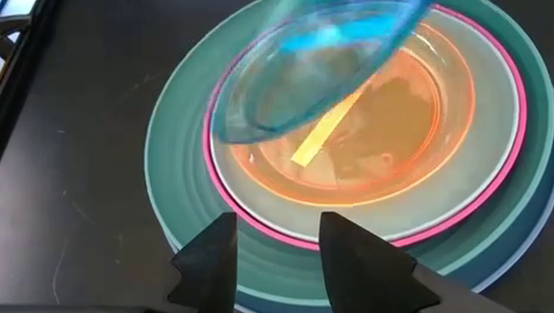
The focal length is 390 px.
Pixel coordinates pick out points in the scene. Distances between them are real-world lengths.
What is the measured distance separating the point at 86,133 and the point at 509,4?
373 mm

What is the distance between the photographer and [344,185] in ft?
0.752

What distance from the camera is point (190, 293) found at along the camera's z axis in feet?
0.198

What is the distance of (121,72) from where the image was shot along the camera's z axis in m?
0.395

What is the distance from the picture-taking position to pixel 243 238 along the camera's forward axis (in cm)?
23.0

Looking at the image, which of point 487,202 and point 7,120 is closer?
point 487,202

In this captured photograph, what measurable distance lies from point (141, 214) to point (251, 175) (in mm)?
108

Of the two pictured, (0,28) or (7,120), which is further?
(0,28)

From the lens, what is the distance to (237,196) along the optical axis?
0.783 ft

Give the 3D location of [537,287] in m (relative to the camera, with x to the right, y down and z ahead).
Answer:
(0.130, 0.066, 0.205)

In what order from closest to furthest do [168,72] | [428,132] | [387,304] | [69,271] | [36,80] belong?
[387,304]
[428,132]
[69,271]
[168,72]
[36,80]

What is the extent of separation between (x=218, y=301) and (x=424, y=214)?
16.0cm

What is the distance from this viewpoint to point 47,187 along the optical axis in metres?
0.340

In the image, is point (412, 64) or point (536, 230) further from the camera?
point (412, 64)

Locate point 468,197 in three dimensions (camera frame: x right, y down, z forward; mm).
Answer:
(93, 20, 198)

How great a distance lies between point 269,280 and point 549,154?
0.514 feet

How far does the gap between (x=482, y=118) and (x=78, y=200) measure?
0.307 metres

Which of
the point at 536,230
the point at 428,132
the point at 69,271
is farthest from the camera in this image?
the point at 69,271

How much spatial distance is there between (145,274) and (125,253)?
0.087 feet

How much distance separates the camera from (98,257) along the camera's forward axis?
28.6 cm

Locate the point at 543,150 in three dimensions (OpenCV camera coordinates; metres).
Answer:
(0.127, -0.003, 0.196)

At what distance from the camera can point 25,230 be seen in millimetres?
320

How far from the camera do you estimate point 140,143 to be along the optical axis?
0.335 meters
